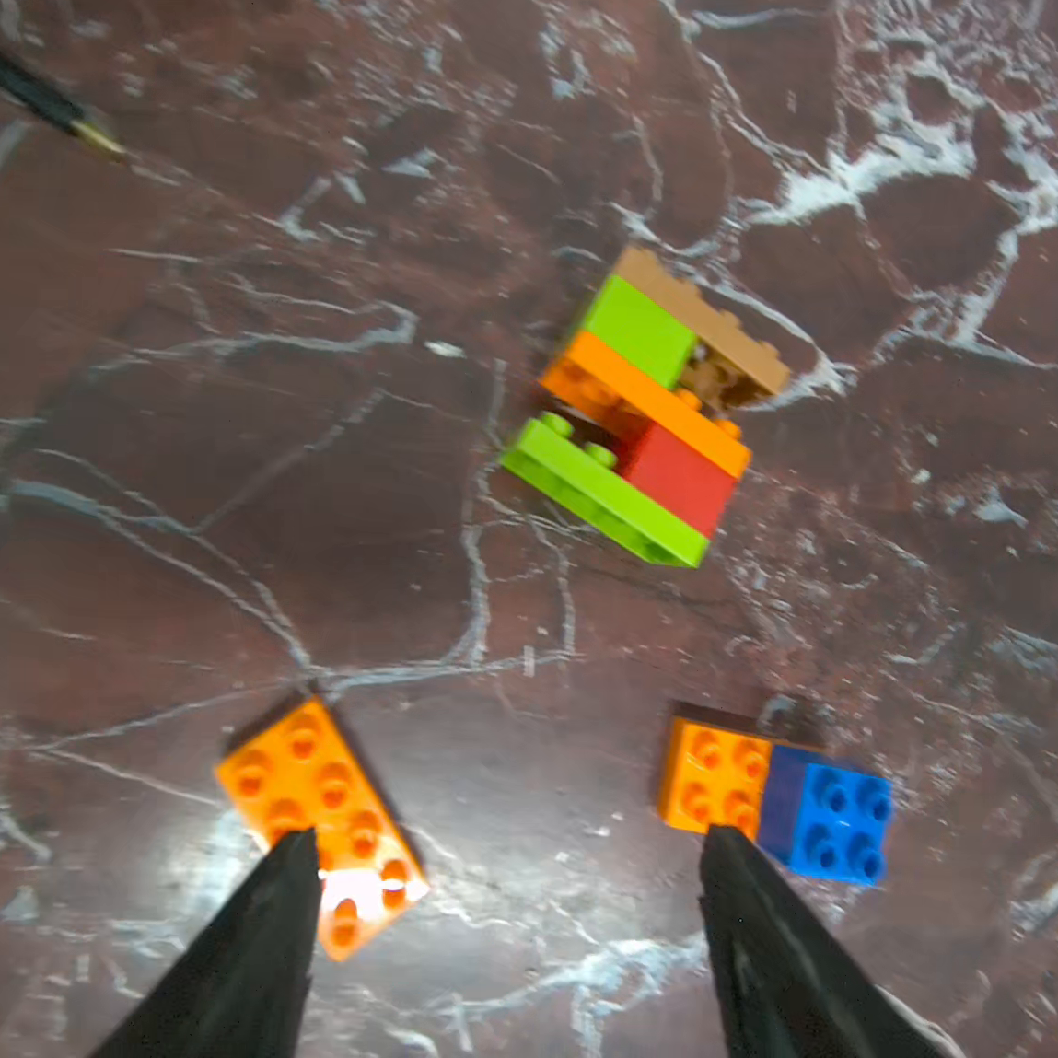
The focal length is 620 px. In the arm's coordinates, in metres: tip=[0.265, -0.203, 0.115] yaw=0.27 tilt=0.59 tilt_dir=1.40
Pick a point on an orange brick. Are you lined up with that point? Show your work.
Orange brick: at (292, 779)
Going straight down, the gripper lands at: (417, 694)
Gap right in the image ≈ -0.036 m
Gap up in the image ≈ -0.018 m
Image right, in the arm's axes = (cos(yaw), sin(yaw)) = (cos(0.27), sin(0.27)) = (0.964, 0.267)
Image up, in the arm's axes = (-sin(yaw), cos(yaw)) = (-0.267, 0.964)
Move = gap right × image right + gap up × image up = -0.036 × (0.964, 0.267) + (-0.018) × (-0.267, 0.964) = (-0.030, -0.027) m
Goal = tip + move = (0.265, -0.203) + (-0.030, -0.027) = (0.235, -0.230) m
Distance to move = √((-0.030)² + (-0.027)²) = 0.040 m
Lined up (within 0.02 m)? 0.040 ≥ 0.02, so no
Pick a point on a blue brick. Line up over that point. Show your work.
Blue brick: at (826, 807)
Going straight down, the gripper lands at: (417, 694)
Gap right in the image ≈ 0.121 m
Gap up in the image ≈ -0.031 m
Image right, in the arm's axes = (cos(yaw), sin(yaw)) = (cos(0.27), sin(0.27)) = (0.964, 0.267)
Image up, in the arm's axes = (-sin(yaw), cos(yaw)) = (-0.267, 0.964)
Move = gap right × image right + gap up × image up = 0.121 × (0.964, 0.267) + (-0.031) × (-0.267, 0.964) = (0.125, 0.002) m
Goal = tip + move = (0.265, -0.203) + (0.125, 0.002) = (0.390, -0.201) m
Distance to move = √(0.125² + 0.002²) = 0.125 m
Lined up before the move (within 0.02 m)? 0.125 ≥ 0.02, so no
